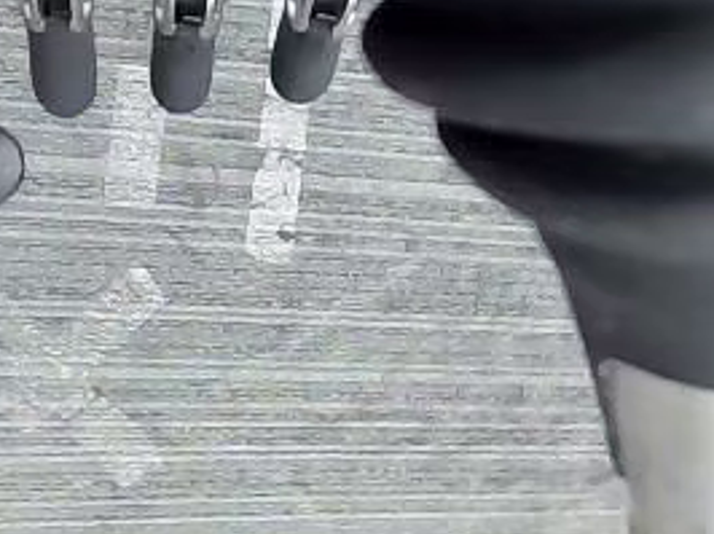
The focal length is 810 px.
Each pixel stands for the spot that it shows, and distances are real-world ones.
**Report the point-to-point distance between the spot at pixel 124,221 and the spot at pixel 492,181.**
55.5 centimeters

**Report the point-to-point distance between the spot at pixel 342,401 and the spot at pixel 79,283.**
23.6 centimeters

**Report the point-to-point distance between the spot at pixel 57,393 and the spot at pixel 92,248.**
11.2 centimeters

